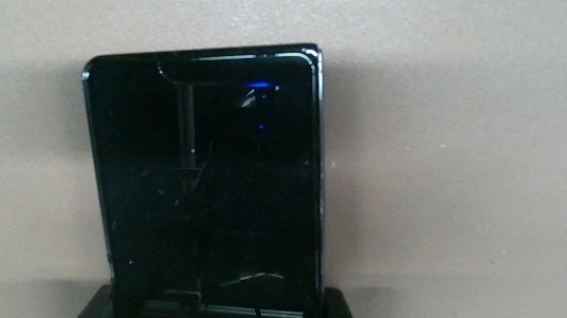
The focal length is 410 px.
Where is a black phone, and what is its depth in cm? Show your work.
Location: (205, 136)
Edges: (105, 231), (322, 224)
Size in pixels = sqrt((322 - 105)**2 + (231 - 224)**2) = 217 px
Real size ~ 7.0 cm
Distance = focal length * real size / size in pixels = 410 * 7.0 / 217 = 13.2 cm
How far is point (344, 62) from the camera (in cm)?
12.9
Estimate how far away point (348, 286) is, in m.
0.15
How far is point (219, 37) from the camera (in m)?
0.13
